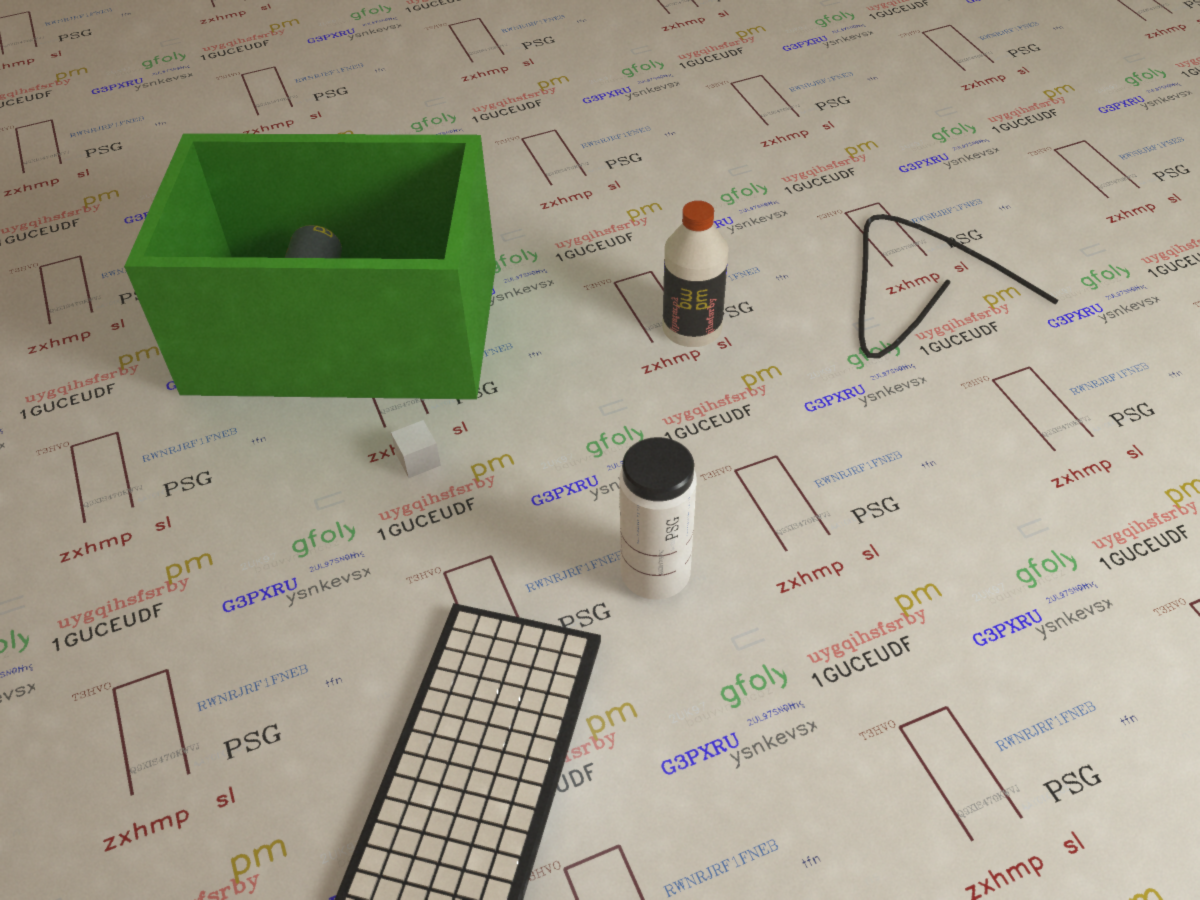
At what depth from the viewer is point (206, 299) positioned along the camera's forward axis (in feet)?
3.58

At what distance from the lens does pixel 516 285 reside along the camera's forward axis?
1287mm

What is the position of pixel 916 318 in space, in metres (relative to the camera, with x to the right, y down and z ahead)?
(0.329, -0.137, 1.235)

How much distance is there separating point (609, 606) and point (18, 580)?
0.52 metres

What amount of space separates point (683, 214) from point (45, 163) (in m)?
0.83

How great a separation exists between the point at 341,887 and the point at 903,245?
0.88m

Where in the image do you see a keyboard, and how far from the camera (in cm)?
[475, 763], 91.6 cm

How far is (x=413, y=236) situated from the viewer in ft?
4.15

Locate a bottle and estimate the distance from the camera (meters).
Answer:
(694, 278), 1.149 meters

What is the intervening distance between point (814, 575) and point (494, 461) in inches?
12.49

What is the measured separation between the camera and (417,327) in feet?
3.63

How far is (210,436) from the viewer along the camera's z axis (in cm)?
115.6

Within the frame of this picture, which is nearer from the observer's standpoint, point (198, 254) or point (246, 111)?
point (198, 254)

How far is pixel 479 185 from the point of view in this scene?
1174 mm

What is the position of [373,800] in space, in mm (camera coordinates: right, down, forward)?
(-174, 269, 913)

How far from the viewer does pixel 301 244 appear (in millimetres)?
1200

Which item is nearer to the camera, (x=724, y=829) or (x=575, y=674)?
(x=724, y=829)

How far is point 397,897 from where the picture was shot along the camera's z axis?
0.85 metres

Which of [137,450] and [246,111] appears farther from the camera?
[246,111]
